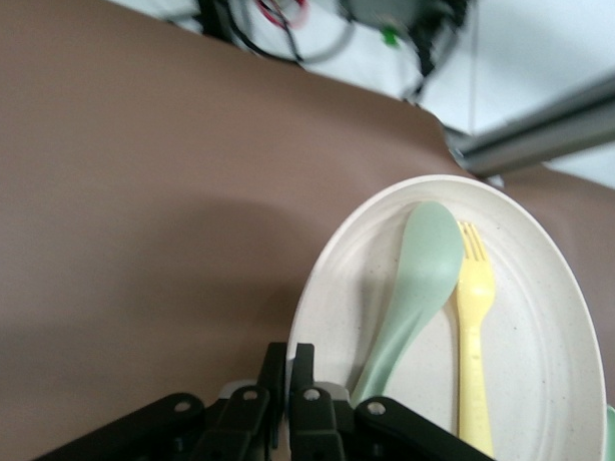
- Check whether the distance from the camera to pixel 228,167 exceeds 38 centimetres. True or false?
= false
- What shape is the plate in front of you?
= The plate is round, though it looks oval from this angle.
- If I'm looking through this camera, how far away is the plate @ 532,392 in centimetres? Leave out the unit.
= 19.3
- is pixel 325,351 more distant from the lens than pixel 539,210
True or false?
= false
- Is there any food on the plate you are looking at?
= No, I don't see any food on the plate.
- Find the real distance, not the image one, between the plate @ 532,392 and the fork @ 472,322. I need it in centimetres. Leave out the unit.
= 4.8
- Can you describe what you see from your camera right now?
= I see a brown surface with an off-white plate on it, holding a pale green spoon and a yellow fork. My black gripper is at the bottom of the view, at the plate's edge. Beyond the surface there are cables, a metal pole and a pale floor.
